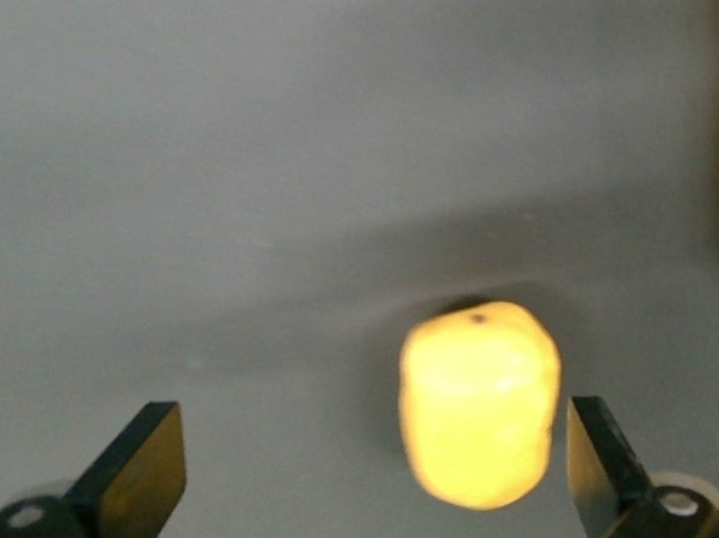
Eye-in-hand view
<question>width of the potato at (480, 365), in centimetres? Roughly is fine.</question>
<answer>~6 centimetres</answer>
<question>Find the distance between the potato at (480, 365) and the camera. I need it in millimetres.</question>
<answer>~232 millimetres</answer>
